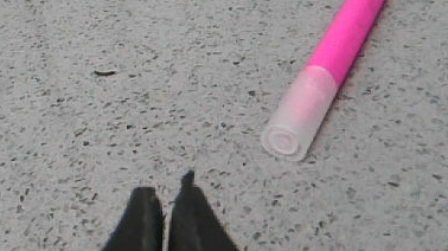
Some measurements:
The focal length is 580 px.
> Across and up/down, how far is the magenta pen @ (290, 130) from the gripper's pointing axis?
Right by 1.8 inches and down by 0.8 inches.
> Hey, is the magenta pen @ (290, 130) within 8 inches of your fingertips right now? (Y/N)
Y.
